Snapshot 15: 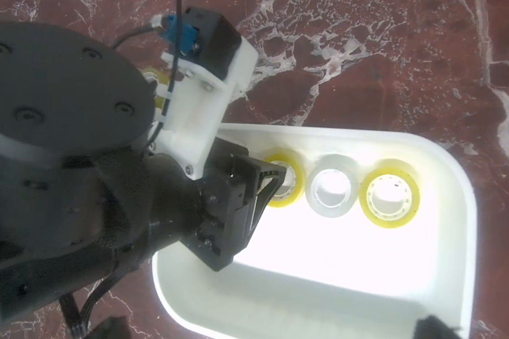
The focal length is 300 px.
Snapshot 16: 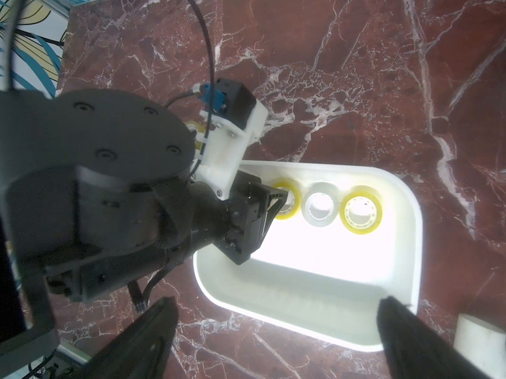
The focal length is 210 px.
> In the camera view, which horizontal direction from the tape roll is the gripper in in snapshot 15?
left
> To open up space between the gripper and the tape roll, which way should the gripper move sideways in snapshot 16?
left
